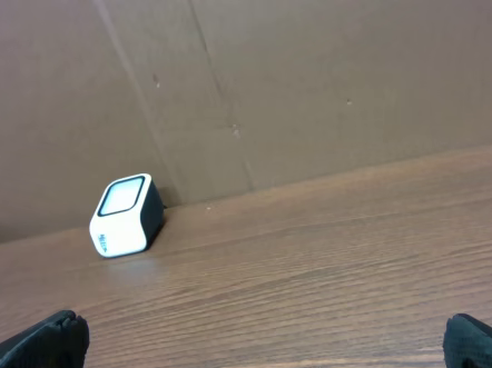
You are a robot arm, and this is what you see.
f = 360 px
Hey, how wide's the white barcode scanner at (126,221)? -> Approx. 118 mm.
